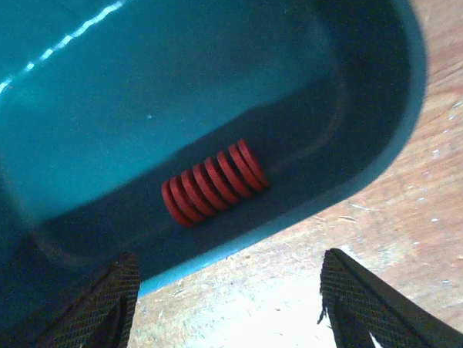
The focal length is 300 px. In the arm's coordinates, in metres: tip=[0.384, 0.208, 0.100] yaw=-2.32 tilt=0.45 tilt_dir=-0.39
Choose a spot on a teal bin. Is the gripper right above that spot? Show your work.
Teal bin: at (369, 78)
Spot straight below the gripper: (239, 245)
Offset right in the picture: about 0.055 m
Offset up in the picture: about 0.069 m
Picture right, in the arm's axes = (cos(yaw), sin(yaw)) = (cos(-2.32), sin(-2.32)) = (-0.681, -0.732)
Picture up, in the arm's axes = (-sin(yaw), cos(yaw)) = (0.732, -0.681)
Move = offset right * picture right + offset up * picture up = 0.055 * (-0.681, -0.732) + 0.069 * (0.732, -0.681) = (0.013, -0.087) m
Goal = tip + move = (0.384, 0.208) + (0.013, -0.087) = (0.397, 0.121) m
Length of the move = sqrt(0.013^2 + (-0.087)^2) = 0.088 m
Lined up (within 0.02 m)? 0.088 >= 0.02, so no
